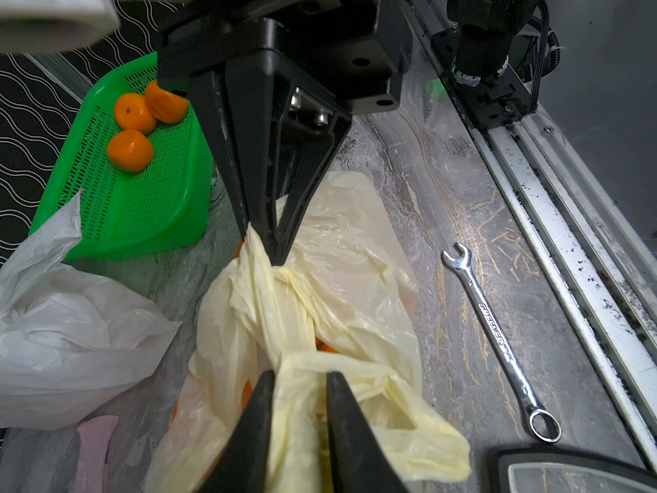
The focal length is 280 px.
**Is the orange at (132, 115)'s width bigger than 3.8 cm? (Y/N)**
Y.

